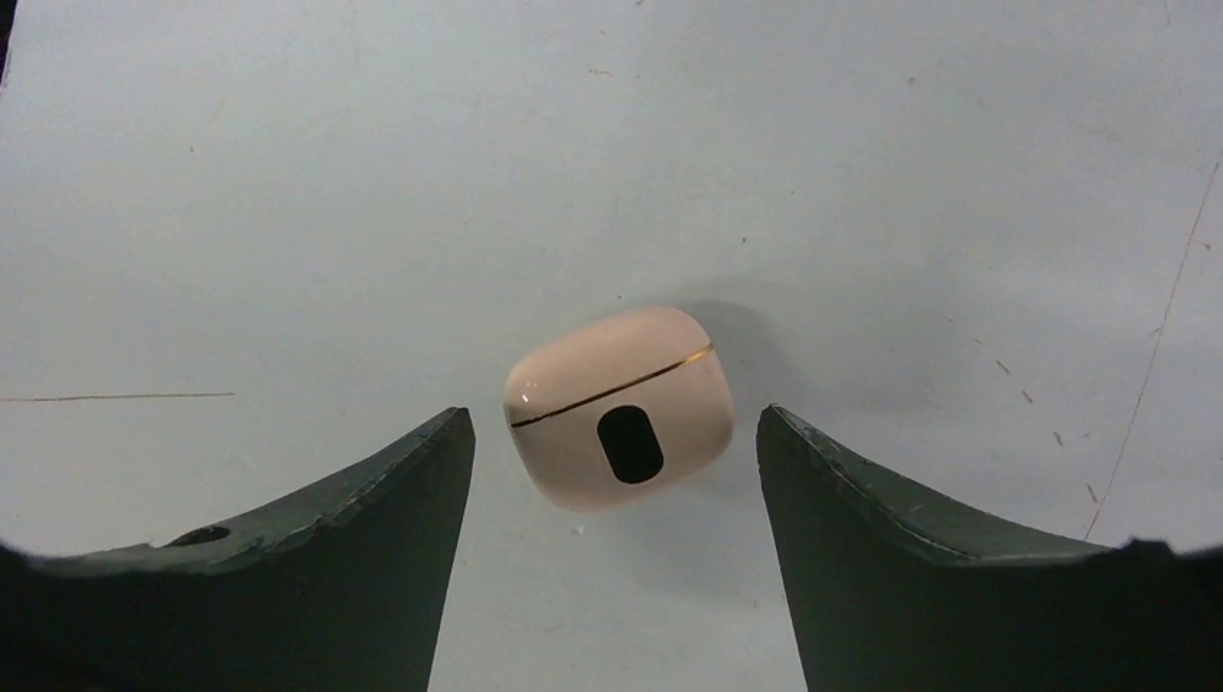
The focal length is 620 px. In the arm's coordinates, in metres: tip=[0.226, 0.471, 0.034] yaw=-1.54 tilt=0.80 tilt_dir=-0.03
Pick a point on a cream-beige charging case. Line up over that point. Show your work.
Cream-beige charging case: pixel (620, 408)
Going straight down, the gripper lands at: (614, 419)
Offset right in the image ≈ 0.001 m
Offset up in the image ≈ 0.004 m
Image right, in the arm's axes = (cos(yaw), sin(yaw)) = (cos(-1.54), sin(-1.54)) = (0.031, -1.000)
Image up, in the arm's axes = (-sin(yaw), cos(yaw)) = (1.000, 0.031)
Move = offset right · image right + offset up · image up = 0.001 · (0.031, -1.000) + 0.004 · (1.000, 0.031) = (0.004, -0.001) m
Goal = tip + move = (0.226, 0.471) + (0.004, -0.001) = (0.230, 0.470) m
Length of the move = √(0.004² + (-0.001)²) = 0.004 m
Lined up to begin with (within 0.02 m)? 0.004 < 0.02, so yes
